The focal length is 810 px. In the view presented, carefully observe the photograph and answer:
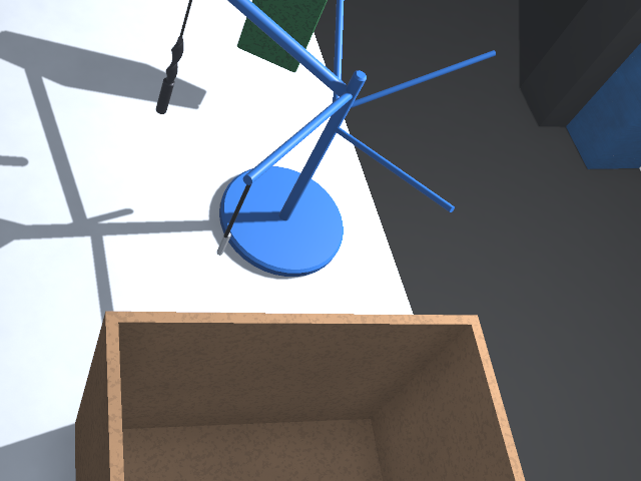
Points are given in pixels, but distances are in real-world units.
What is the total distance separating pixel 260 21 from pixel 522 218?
1.465m

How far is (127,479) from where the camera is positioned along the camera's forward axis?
718mm

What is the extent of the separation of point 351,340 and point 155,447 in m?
0.226

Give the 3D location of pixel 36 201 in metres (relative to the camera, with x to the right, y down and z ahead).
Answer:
(-0.294, -0.040, 0.840)

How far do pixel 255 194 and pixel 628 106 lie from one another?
58.88 inches

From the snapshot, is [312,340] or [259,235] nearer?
[312,340]

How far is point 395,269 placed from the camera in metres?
0.953

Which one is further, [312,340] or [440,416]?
[440,416]

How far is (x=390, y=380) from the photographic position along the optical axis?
2.443 ft

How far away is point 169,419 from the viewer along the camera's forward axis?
0.739 m

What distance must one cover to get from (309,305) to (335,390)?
15.9 cm

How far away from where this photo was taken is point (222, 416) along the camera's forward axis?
0.755 m

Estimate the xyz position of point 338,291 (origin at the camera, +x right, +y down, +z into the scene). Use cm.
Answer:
(2.0, 5.7, 90.8)

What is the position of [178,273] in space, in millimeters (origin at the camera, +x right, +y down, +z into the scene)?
(-149, 34, 852)

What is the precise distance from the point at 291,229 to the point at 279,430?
23.3 cm

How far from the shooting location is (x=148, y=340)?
591 mm

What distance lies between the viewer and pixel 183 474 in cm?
73.8

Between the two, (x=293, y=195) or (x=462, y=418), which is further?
(x=293, y=195)

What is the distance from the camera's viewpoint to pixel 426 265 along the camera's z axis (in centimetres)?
186.8

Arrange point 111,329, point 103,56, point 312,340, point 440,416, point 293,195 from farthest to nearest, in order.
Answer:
point 103,56
point 293,195
point 440,416
point 312,340
point 111,329

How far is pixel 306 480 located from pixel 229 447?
81 millimetres

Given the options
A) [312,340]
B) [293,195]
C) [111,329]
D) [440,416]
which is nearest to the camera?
[111,329]

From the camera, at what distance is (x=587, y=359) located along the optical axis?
1.880 m
